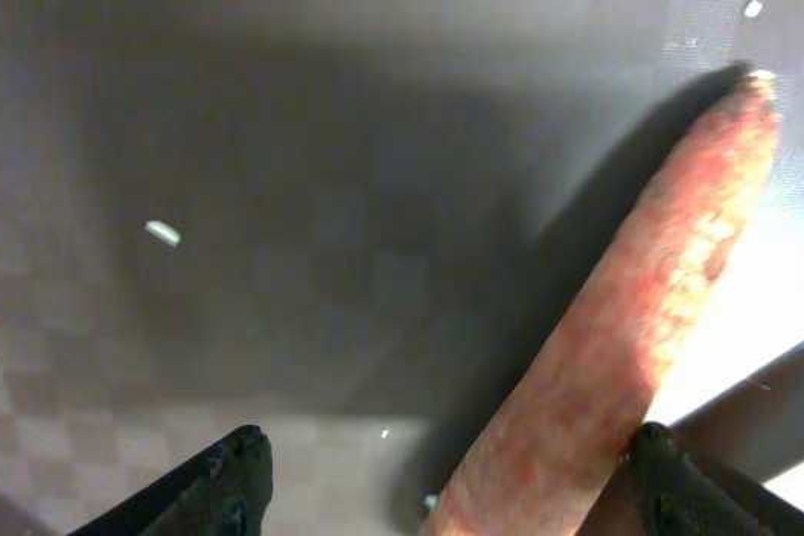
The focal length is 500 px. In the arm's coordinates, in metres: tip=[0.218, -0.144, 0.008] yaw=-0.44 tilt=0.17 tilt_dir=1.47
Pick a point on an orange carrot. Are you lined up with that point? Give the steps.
Orange carrot: at (538, 465)
Where the gripper would land: (446, 400)
Error right in the image ≈ 0.019 m
Error up in the image ≈ 0.000 m
Image right, in the arm's axes = (cos(yaw), sin(yaw)) = (cos(-0.44), sin(-0.44)) = (0.905, -0.426)
Image up, in the arm's axes = (-sin(yaw), cos(yaw)) = (0.426, 0.905)
Move = error right * image right + error up * image up = 0.019 * (0.905, -0.426) + 0.000 * (0.426, 0.905) = (0.017, -0.008) m
Target = tip + move = (0.218, -0.144) + (0.017, -0.008) = (0.235, -0.152) m
Distance to move = sqrt(0.017^2 + (-0.008)^2) = 0.019 m
Lined up (within 0.02 m)? 0.019 < 0.02, so yes
